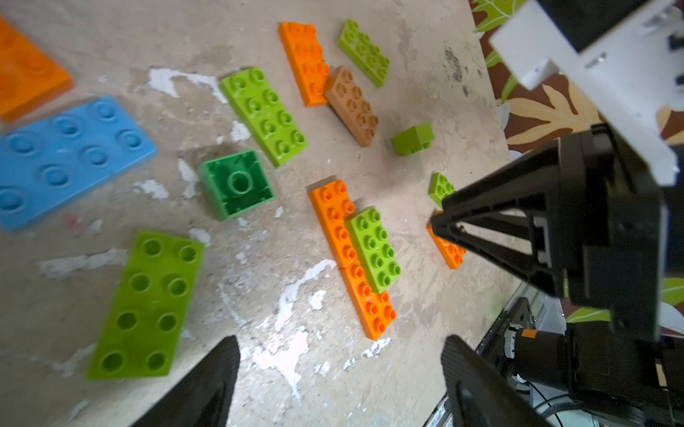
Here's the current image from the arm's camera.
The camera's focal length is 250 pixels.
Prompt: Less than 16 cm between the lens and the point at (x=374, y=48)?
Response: No.

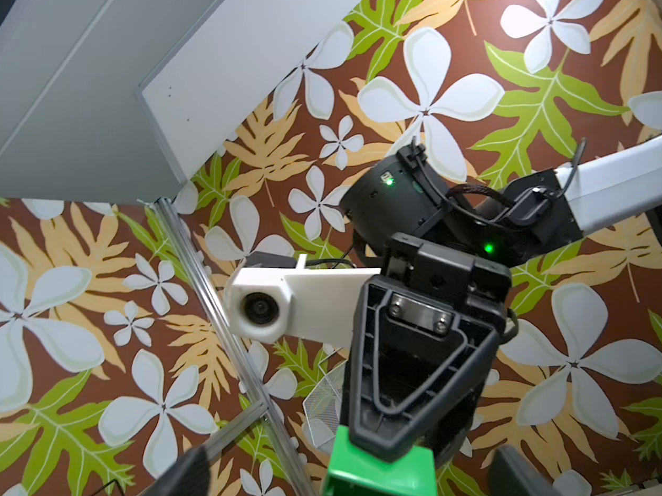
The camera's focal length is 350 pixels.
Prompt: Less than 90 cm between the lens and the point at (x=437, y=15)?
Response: Yes.

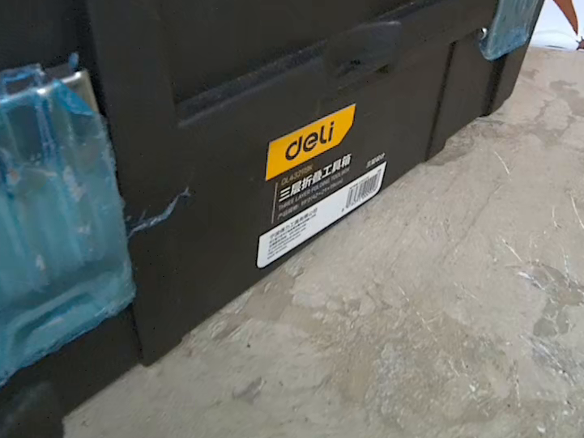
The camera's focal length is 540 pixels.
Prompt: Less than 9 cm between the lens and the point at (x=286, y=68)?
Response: No.

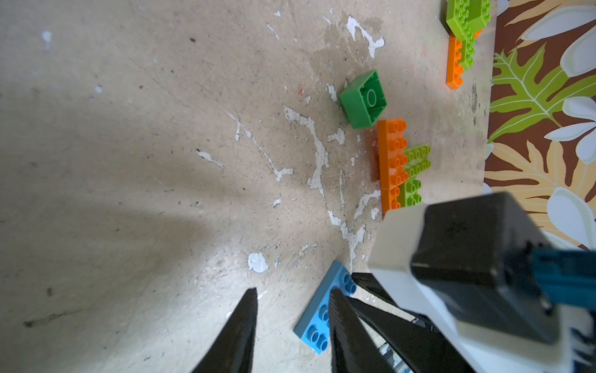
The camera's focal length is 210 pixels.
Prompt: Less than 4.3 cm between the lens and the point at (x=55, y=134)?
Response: No.

